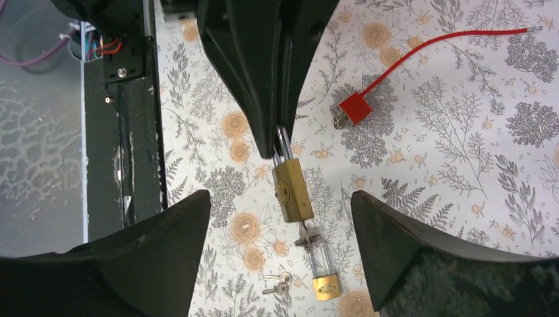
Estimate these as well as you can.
Estimate how far the lock @ 325,282 sits to the left or right of the gripper tips.
(1) right: 5.3 cm
(2) left: 5.3 cm
-> 1
If we only count the gripper's forward direction, how far is the lock @ 325,282 from the fingertips?
(1) 10.9 cm
(2) 5.5 cm
(3) 1.4 cm
(4) 2.8 cm
-> 4
